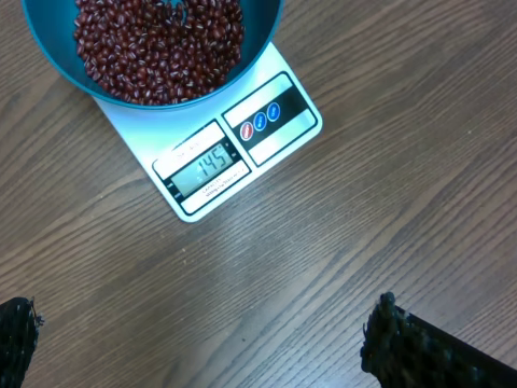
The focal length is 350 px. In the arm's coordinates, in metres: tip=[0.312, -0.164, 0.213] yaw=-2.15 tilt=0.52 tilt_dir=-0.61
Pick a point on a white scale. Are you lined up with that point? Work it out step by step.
White scale: at (207, 146)
Going straight down, the gripper lands at: (201, 247)
Error right in the image ≈ 0.004 m
Error up in the image ≈ 0.089 m
Image right, in the arm's axes = (cos(yaw), sin(yaw)) = (cos(-2.15), sin(-2.15)) = (-0.547, -0.837)
Image up, in the arm's axes = (-sin(yaw), cos(yaw)) = (0.837, -0.547)
Move = error right × image right + error up × image up = 0.004 × (-0.547, -0.837) + 0.089 × (0.837, -0.547) = (0.072, -0.052) m
New position = tip + move = (0.312, -0.164) + (0.072, -0.052) = (0.384, -0.216) m
Length of the move = √(0.072² + (-0.052)²) = 0.089 m
Lined up (within 0.02 m)? 0.089 ≥ 0.02, so no
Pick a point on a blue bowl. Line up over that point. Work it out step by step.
Blue bowl: at (51, 21)
Going straight down, the gripper lands at: (201, 247)
Error right in the image ≈ -0.108 m
Error up in the image ≈ 0.163 m
Image right, in the arm's axes = (cos(yaw), sin(yaw)) = (cos(-2.15), sin(-2.15)) = (-0.547, -0.837)
Image up, in the arm's axes = (-sin(yaw), cos(yaw)) = (0.837, -0.547)
Move = error right × image right + error up × image up = -0.108 × (-0.547, -0.837) + 0.163 × (0.837, -0.547) = (0.196, 0.001) m
New position = tip + move = (0.312, -0.164) + (0.196, 0.001) = (0.508, -0.163) m
Length of the move = √(0.196² + 0.001²) = 0.196 m
Lined up before moving (within 0.02 m)? 0.196 ≥ 0.02, so no
